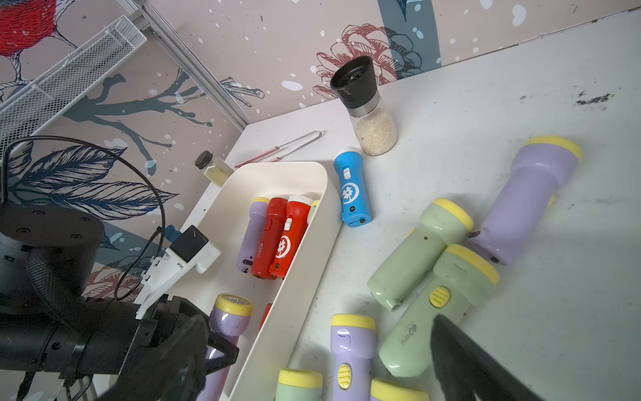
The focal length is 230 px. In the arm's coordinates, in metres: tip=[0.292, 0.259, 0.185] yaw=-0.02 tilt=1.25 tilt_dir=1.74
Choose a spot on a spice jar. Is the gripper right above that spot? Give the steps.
Spice jar: at (352, 84)
Going straight down, the gripper lands at: (402, 371)
Offset right in the picture ≈ 0.026 m, ignoring height (the point only appears left of the landing spot because of the viewpoint)
Offset up in the picture ≈ 0.268 m
Picture right, in the arm's axes = (cos(yaw), sin(yaw)) = (cos(-0.02), sin(-0.02)) = (1.000, -0.020)
Picture up, in the arm's axes = (-sin(yaw), cos(yaw)) = (0.020, 1.000)
Move = offset right × picture right + offset up × picture up = 0.026 × (1.000, -0.020) + 0.268 × (0.020, 1.000) = (0.031, 0.267) m
Target = tip + move = (0.292, 0.259) + (0.031, 0.267) = (0.323, 0.526) m
Distance to move = √(0.031² + 0.267²) = 0.269 m
Lined up (within 0.02 m)? 0.269 ≥ 0.02, so no
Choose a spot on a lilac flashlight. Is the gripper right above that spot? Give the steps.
Lilac flashlight: at (352, 340)
Going straight down, the gripper lands at: (402, 371)
Offset right in the picture ≈ -0.038 m
Offset up in the picture ≈ 0.022 m
Picture right, in the arm's axes = (cos(yaw), sin(yaw)) = (cos(-0.02), sin(-0.02)) = (1.000, -0.020)
Picture up, in the arm's axes = (-sin(yaw), cos(yaw)) = (0.020, 1.000)
Move = offset right × picture right + offset up × picture up = -0.038 × (1.000, -0.020) + 0.022 × (0.020, 1.000) = (-0.038, 0.023) m
Target = tip + move = (0.292, 0.259) + (-0.038, 0.023) = (0.254, 0.282) m
Distance to move = √((-0.038)² + 0.023²) = 0.044 m
Lined up (within 0.02 m)? 0.044 ≥ 0.02, so no
